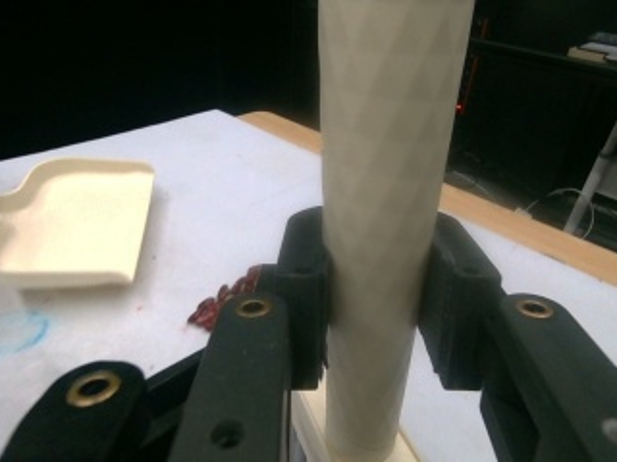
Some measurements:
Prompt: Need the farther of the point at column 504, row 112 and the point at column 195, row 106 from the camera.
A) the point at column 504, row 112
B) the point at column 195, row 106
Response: A)

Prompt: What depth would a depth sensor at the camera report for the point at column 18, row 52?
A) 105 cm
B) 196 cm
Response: A)

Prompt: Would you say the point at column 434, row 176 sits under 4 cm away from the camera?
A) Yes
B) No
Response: B)

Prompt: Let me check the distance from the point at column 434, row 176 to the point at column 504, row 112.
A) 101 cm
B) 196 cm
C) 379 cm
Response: B)

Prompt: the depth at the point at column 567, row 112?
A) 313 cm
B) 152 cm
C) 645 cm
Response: B)

